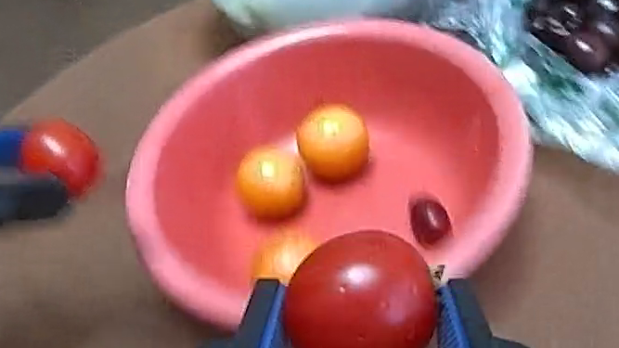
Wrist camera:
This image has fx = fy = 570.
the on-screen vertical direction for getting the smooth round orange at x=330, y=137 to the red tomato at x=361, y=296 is down
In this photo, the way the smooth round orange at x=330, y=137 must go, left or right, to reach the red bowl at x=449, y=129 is right.
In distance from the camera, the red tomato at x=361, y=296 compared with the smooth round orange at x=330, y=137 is closer.
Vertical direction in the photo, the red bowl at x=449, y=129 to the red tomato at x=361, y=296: down.
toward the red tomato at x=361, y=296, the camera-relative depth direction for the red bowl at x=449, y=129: closer
